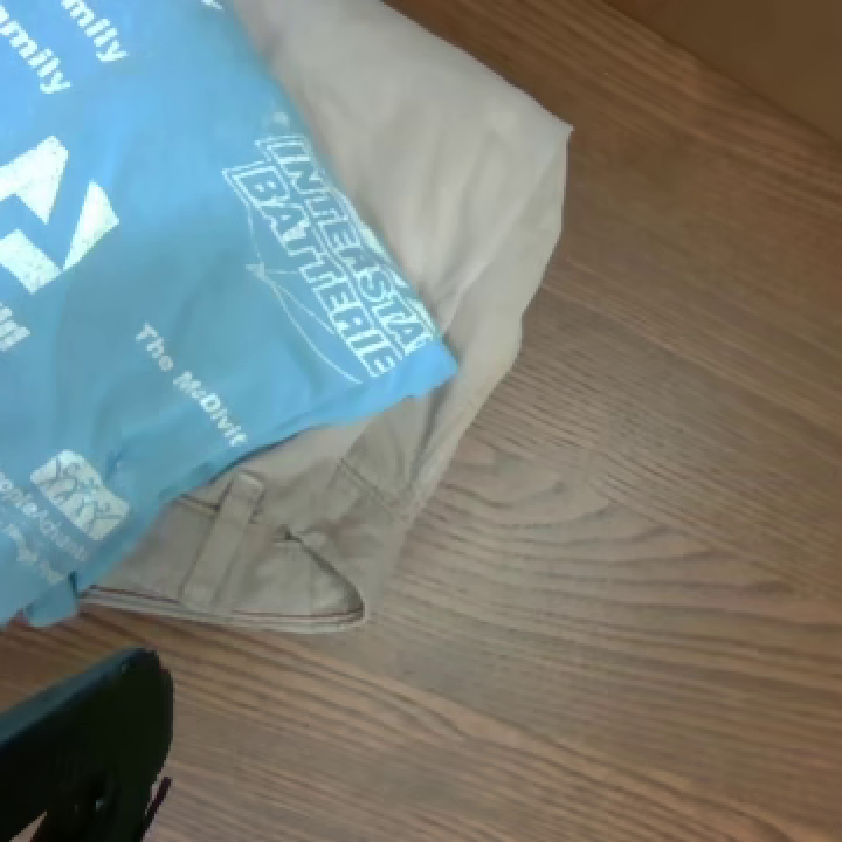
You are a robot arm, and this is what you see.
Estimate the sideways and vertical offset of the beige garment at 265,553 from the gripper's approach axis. 107 millimetres left, then 106 millimetres down
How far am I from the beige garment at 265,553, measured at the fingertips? About 232 millimetres
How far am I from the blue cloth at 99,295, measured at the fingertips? About 237 millimetres
